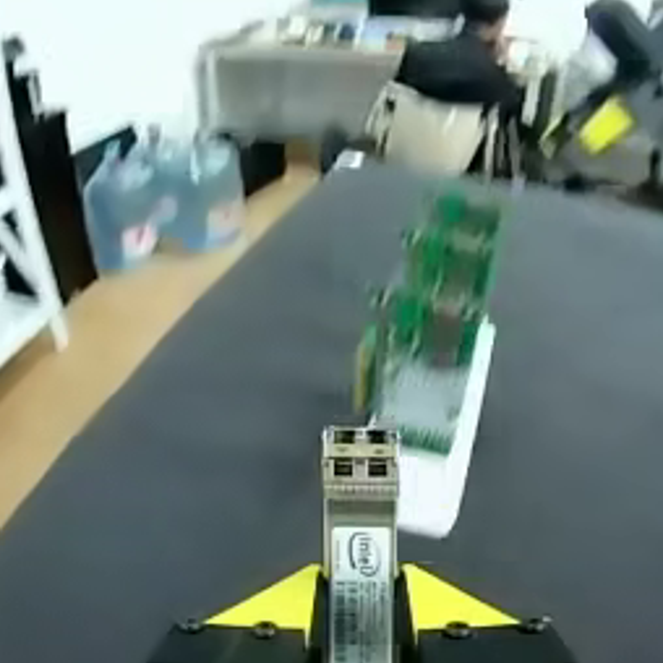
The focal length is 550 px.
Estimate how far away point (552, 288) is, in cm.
59.6
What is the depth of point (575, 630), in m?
0.29
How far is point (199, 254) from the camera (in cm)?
216.7
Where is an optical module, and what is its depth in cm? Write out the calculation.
Location: (361, 512)
Edge pixels: (322, 559), (398, 559)
Size in pixels = 398 - 322 = 76 px
Physical size ≈ 1.6 cm
Depth = focal length * physical size / size in pixels = 550 * 1.6 / 76 = 11.6 cm
